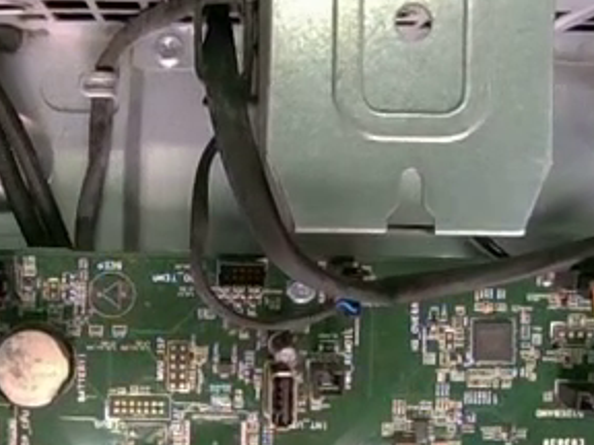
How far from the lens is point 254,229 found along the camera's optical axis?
0.149 meters

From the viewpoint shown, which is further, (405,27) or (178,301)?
(178,301)

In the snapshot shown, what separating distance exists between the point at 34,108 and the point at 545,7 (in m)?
0.146

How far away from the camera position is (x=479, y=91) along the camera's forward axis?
0.140m

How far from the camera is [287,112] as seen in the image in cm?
13.7

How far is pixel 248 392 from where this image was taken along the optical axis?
0.720 feet

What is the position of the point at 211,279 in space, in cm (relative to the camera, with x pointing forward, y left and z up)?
(21.6, 2.3, -1.5)

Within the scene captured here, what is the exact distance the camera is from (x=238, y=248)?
22.8 centimetres

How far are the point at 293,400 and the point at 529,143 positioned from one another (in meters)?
0.096

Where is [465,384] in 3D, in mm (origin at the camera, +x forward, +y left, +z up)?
(226, -44, -43)

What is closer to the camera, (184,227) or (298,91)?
(298,91)

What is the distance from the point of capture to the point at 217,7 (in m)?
0.157

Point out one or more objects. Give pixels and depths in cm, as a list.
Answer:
- metal drive cage (409, 1): 13.8 cm

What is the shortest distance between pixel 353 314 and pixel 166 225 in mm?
58

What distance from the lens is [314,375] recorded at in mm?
220

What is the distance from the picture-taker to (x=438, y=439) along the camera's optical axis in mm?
226

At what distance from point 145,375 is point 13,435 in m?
0.039
